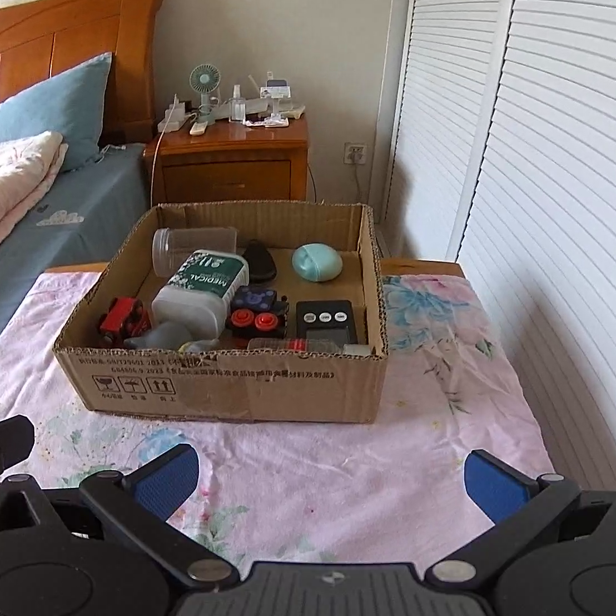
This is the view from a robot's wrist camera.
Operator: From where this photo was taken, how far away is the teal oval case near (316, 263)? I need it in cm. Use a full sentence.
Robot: The camera is separated from the teal oval case near (316, 263) by 42.0 centimetres.
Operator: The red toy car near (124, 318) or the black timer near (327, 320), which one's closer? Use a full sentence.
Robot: Of the red toy car near (124, 318) and the black timer near (327, 320), the one nearer the lens is the red toy car.
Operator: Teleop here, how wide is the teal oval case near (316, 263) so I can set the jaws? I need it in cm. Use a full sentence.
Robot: The real-world width of the teal oval case near (316, 263) is close to 5.5 centimetres.
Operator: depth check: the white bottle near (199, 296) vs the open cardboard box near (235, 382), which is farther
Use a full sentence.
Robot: Of the white bottle near (199, 296) and the open cardboard box near (235, 382), the more remote from the camera is the white bottle.
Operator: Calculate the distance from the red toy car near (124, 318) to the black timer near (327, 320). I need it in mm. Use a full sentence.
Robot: The red toy car near (124, 318) and the black timer near (327, 320) are 176 millimetres apart.
